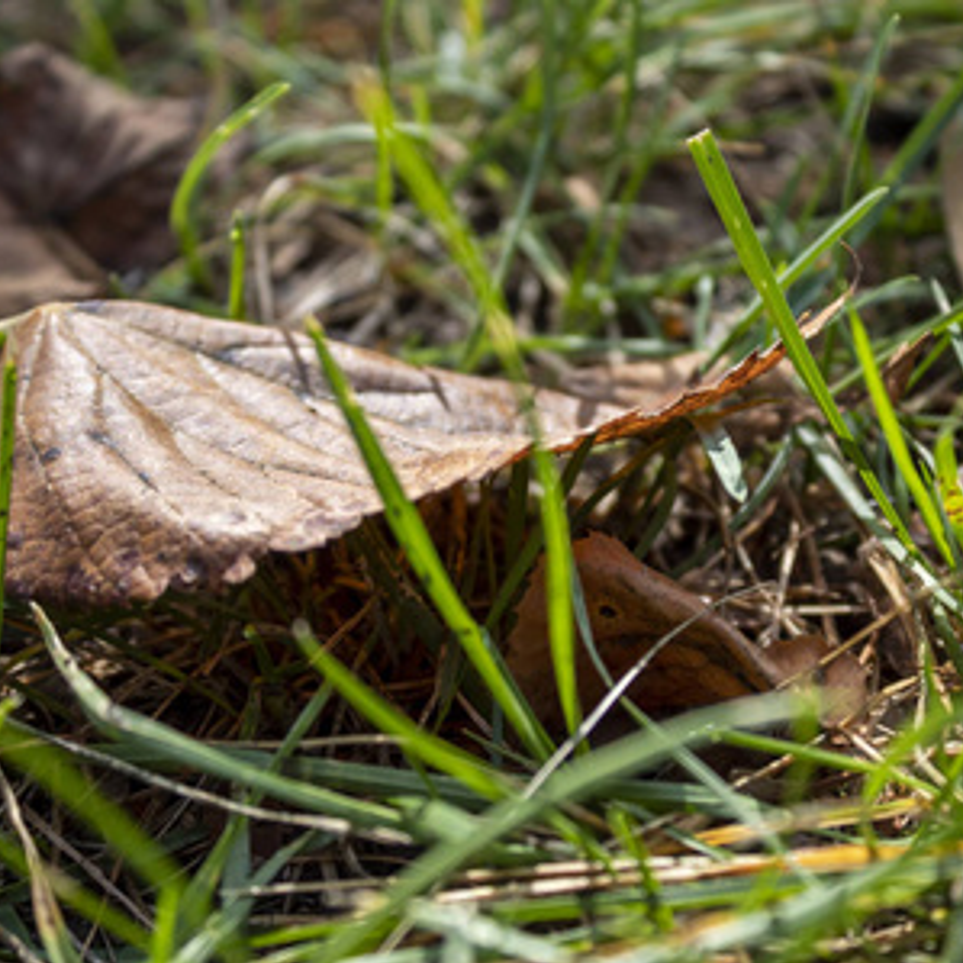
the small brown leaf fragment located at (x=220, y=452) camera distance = 15.6 cm
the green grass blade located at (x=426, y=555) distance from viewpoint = 13.5 cm
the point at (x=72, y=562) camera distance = 14.7 cm
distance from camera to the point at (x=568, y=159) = 23.4 cm
